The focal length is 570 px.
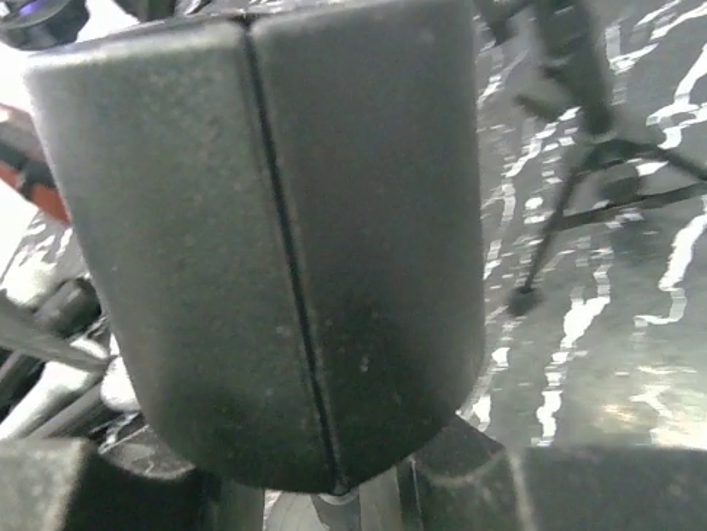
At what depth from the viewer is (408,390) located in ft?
0.253

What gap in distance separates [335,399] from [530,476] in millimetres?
38

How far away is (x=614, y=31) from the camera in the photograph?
1.320ft

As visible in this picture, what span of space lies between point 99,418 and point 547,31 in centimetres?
46.9

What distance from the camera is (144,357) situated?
0.074 metres

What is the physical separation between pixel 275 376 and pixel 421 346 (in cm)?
2.0

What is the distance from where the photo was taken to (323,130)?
6.1 cm

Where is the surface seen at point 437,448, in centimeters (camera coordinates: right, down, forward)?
(1.1, 2.4, 7.6)

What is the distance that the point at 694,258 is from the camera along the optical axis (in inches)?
12.76

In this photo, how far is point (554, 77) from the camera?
0.746 ft

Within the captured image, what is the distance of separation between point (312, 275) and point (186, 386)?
0.024 m

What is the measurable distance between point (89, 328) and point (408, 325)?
23.75 inches

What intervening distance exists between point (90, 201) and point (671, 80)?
0.396 m

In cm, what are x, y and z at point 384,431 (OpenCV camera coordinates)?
(0.4, 2.2, 7.7)

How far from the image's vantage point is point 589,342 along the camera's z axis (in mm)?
336

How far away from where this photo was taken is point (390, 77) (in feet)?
0.210

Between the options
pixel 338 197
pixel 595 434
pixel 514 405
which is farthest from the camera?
pixel 514 405

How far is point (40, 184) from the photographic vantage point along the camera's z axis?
499mm

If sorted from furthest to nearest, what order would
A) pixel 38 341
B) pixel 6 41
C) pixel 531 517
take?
pixel 6 41 > pixel 38 341 > pixel 531 517

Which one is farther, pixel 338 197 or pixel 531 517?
pixel 338 197

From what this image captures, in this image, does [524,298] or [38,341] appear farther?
[524,298]

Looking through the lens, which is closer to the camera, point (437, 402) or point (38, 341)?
point (437, 402)

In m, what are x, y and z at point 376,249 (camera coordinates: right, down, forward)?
(0.003, -0.002, 0.068)
